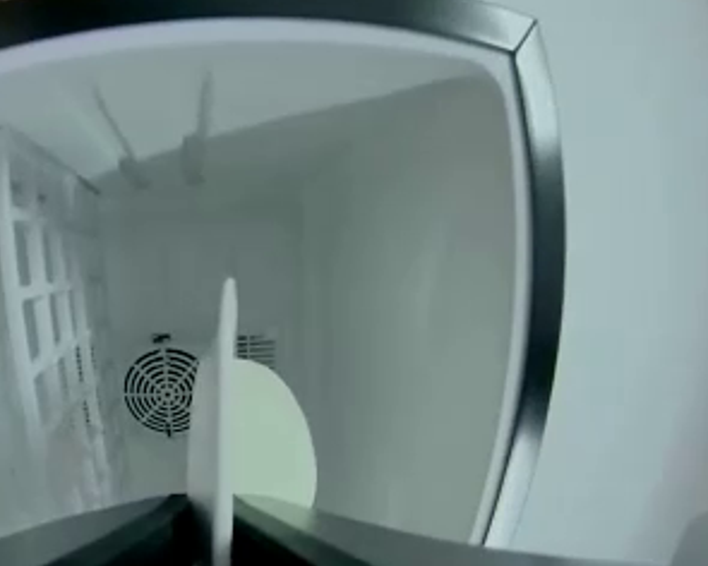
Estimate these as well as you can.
### Is pixel 133,365 at a shallower depth than pixel 121,29? (Y/N)
N

### Can you measure pixel 421,346 to pixel 75,5 in inches?
7.9 inches

### pixel 51,245 or pixel 75,5 nearer to camera
pixel 75,5

### Tell me how far into the scene pixel 512,332 sits, measured from the camera. [inches]
5.5 inches

### Give me the range from the camera to pixel 421,346. [inches]
7.5 inches

### Depth estimate for pixel 8,377, please. [inches]
8.1 inches

### What distance is there between pixel 8,377 and pixel 133,365 in inches?
4.8 inches

